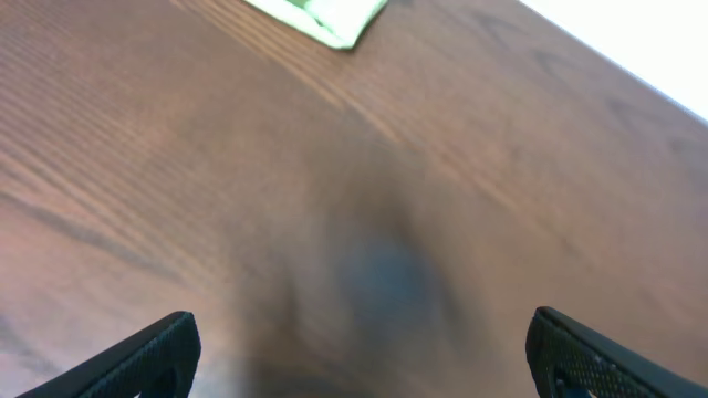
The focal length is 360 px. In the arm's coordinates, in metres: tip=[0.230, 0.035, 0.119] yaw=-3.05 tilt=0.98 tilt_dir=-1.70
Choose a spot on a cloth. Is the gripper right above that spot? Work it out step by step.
Cloth: at (333, 20)
Going straight down, the gripper lands at: (280, 360)
Gap right in the picture ~ 0.011 m
Gap up in the picture ~ 0.271 m
Picture right, in the arm's axes = (cos(yaw), sin(yaw)) = (cos(-3.05), sin(-3.05)) = (-0.996, -0.091)
Picture up, in the arm's axes = (-sin(yaw), cos(yaw)) = (0.091, -0.996)
Move = gap right * picture right + gap up * picture up = 0.011 * (-0.996, -0.091) + 0.271 * (0.091, -0.996) = (0.014, -0.271) m
New position = tip + move = (0.230, 0.035) + (0.014, -0.271) = (0.244, -0.236) m
Distance to move = sqrt(0.014**2 + (-0.271)**2) = 0.271 m
Lined up (within 0.02 m)? 0.271 >= 0.02, so no
